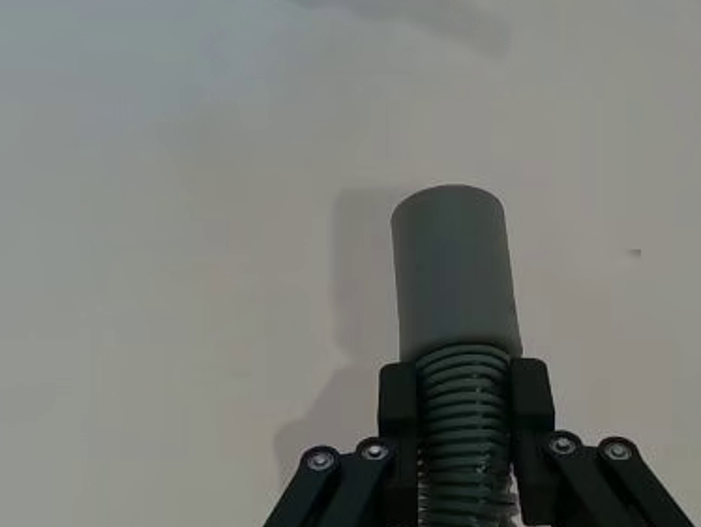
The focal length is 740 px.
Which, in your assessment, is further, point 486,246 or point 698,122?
point 698,122

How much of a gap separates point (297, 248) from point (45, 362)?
0.312 ft

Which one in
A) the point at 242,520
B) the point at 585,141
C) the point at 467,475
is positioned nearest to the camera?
the point at 467,475

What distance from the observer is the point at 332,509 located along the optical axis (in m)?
0.14

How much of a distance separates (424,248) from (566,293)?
0.471 feet

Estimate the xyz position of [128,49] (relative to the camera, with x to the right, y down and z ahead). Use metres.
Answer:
(-0.089, -0.086, 0.316)

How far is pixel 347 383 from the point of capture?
265 millimetres

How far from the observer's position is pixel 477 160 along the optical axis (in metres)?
0.32

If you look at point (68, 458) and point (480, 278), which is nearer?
point (480, 278)

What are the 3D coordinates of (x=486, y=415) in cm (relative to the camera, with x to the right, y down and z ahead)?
(3.0, 3.3, 15.8)

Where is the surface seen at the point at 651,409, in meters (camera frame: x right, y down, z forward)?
(0.118, 0.057, 0.275)

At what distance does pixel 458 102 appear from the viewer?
327 millimetres

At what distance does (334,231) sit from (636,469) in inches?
6.75

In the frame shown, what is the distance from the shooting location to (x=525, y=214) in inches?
12.30

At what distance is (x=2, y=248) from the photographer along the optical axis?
10.90 inches

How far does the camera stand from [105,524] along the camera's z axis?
0.24 metres

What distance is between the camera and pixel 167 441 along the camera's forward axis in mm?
249

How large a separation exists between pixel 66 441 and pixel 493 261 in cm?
15.8

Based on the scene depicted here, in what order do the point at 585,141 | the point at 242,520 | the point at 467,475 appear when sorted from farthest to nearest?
1. the point at 585,141
2. the point at 242,520
3. the point at 467,475

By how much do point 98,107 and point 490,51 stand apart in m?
0.17

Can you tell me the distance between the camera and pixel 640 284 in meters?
0.30

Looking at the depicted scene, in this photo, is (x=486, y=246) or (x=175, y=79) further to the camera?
(x=175, y=79)

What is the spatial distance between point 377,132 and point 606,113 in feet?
0.39
